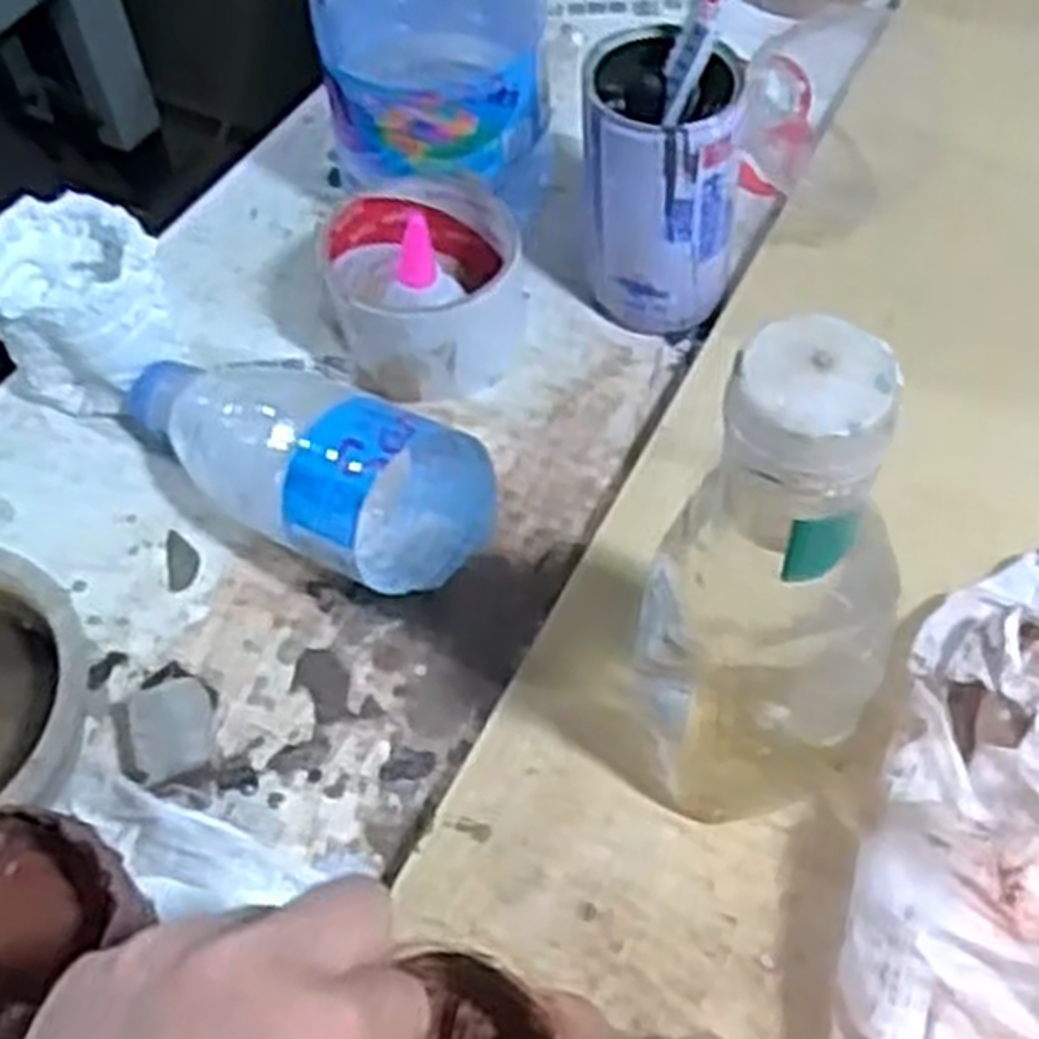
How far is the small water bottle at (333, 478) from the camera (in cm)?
49.9
